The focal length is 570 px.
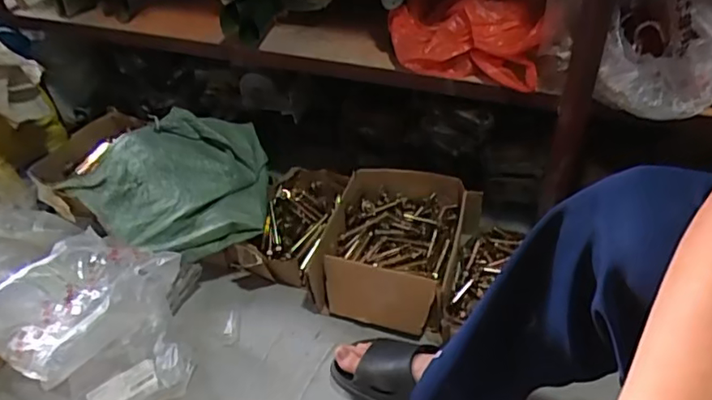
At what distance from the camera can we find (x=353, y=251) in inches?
38.46

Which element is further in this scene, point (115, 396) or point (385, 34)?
point (385, 34)

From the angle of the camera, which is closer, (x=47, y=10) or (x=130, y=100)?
(x=47, y=10)

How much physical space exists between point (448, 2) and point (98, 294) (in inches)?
27.40

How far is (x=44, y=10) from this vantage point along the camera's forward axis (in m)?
1.074

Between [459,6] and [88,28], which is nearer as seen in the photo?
[459,6]

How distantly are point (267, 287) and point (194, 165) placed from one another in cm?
24.9

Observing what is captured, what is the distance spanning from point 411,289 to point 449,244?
0.151 metres

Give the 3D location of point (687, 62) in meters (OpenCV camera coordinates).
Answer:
(0.419, -0.174, 0.700)

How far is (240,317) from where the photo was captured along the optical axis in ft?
3.087

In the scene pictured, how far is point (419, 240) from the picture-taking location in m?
0.978

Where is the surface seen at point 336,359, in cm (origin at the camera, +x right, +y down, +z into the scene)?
(-2.8, 23.2, 82.0)

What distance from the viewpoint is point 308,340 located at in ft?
2.940

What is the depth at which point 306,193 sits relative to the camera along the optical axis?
3.546 feet

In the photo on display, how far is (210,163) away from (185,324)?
274 mm

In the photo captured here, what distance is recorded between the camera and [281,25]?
1.002 meters

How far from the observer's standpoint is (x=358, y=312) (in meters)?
0.908

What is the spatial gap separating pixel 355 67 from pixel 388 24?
0.273ft

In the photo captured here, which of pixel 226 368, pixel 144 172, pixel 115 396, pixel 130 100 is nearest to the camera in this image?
pixel 115 396

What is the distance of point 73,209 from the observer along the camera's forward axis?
99.8 centimetres

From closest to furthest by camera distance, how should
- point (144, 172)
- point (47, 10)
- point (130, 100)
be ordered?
point (144, 172) → point (47, 10) → point (130, 100)

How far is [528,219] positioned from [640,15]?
41.0 cm

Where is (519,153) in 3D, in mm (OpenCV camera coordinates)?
(296, -85, 1014)
